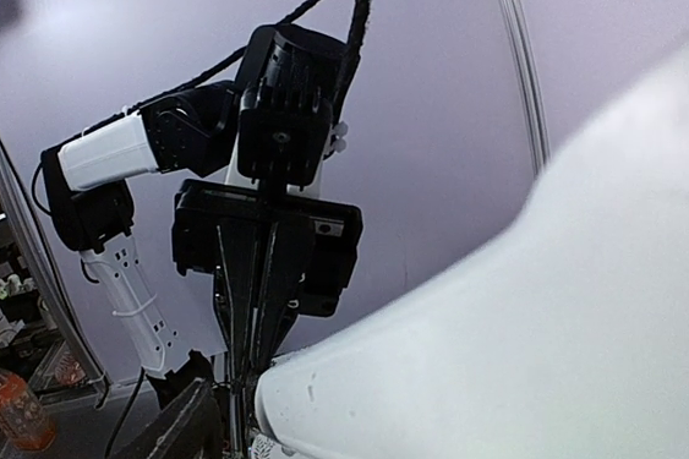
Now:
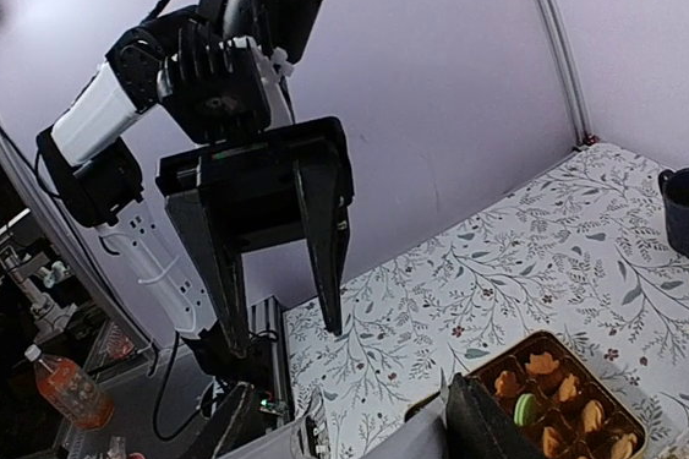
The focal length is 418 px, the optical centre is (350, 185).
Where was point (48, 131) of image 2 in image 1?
[55, 150]
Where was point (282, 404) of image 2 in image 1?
[238, 454]
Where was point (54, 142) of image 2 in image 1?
[59, 162]
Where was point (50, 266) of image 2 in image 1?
[7, 278]
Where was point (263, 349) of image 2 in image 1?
[221, 399]
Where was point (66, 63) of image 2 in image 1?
[74, 80]
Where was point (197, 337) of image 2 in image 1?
[163, 377]
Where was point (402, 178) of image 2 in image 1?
[376, 253]
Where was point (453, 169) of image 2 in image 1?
[425, 251]
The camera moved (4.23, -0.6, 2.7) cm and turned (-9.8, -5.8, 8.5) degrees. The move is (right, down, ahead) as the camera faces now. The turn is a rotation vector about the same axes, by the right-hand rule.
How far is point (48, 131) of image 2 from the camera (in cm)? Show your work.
In image 1: (55, 150)
Lens distortion: too large to triangulate
Depth ≈ 37.3 cm
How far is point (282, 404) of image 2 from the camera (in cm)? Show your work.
In image 1: (238, 454)
Lens distortion: too large to triangulate
Depth ≈ 51.9 cm
